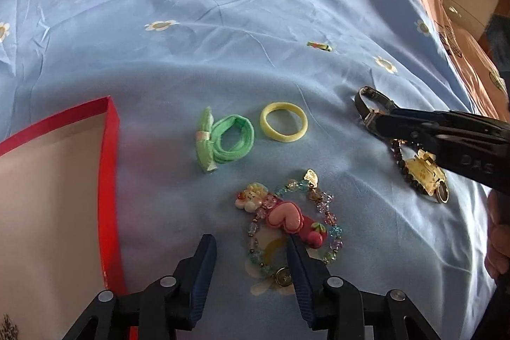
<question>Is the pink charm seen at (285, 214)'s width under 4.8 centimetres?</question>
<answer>Yes</answer>
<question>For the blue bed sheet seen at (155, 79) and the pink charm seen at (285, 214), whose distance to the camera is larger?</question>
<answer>blue bed sheet</answer>
